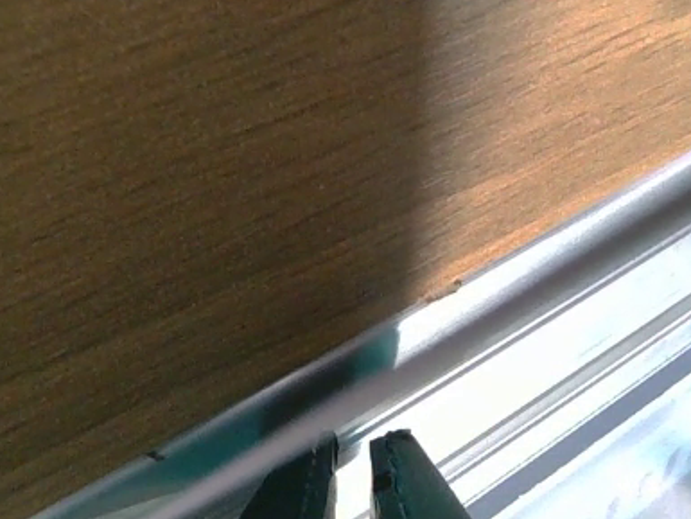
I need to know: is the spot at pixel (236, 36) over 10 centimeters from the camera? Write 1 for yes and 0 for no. 0
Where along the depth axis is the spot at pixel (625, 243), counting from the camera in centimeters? 11.9 centimeters.
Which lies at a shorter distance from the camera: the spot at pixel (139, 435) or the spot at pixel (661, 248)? The spot at pixel (139, 435).
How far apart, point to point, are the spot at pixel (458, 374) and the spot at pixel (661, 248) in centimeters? 4.8 centimeters.
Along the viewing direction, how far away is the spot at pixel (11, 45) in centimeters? 4.6 centimeters.
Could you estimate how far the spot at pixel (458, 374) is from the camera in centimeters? 10.8 centimeters.
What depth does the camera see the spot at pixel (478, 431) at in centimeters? 12.2 centimeters.
